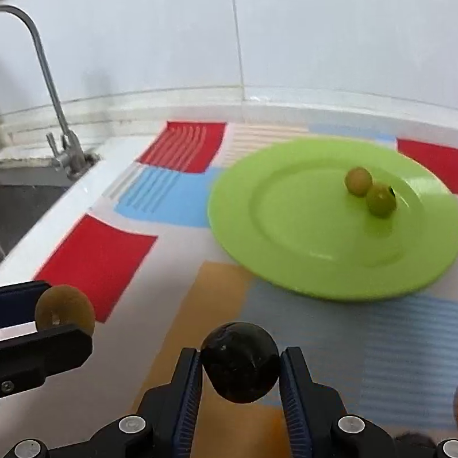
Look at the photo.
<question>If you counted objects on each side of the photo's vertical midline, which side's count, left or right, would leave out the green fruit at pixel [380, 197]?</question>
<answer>Left</answer>
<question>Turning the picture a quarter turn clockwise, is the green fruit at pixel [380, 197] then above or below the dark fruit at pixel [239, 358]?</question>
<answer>Below</answer>
